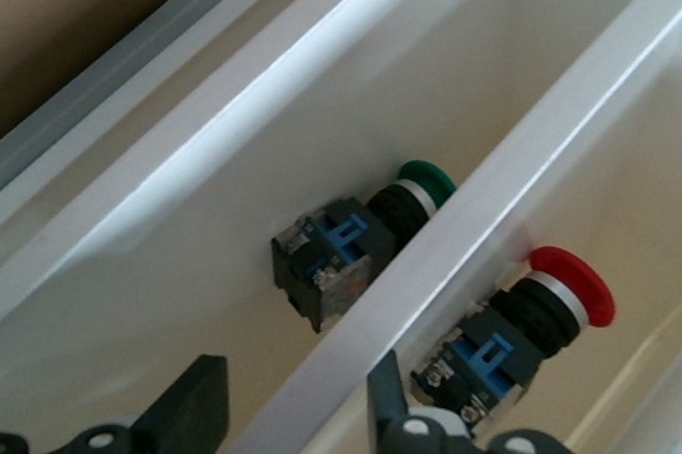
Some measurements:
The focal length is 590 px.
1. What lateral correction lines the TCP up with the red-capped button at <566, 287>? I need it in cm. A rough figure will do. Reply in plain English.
10 centimeters to the right.
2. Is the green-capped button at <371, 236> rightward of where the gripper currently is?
Yep.
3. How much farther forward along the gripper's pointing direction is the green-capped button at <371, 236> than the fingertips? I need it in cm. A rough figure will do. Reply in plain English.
6 centimeters along the approach axis.
